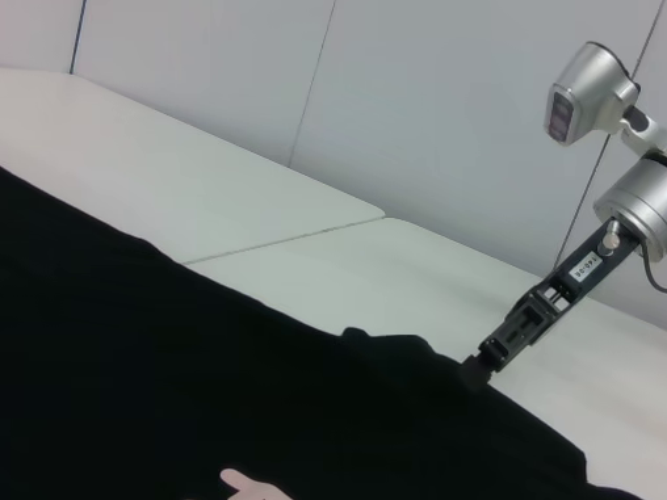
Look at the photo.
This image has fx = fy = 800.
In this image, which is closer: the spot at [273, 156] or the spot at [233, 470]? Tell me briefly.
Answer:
The spot at [233, 470], it seems.
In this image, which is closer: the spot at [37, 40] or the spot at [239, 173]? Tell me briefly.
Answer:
The spot at [239, 173], it seems.
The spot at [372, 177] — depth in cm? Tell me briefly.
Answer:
Around 99.5 centimeters.
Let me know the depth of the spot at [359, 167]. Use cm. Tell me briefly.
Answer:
About 100.0 centimeters from the camera.
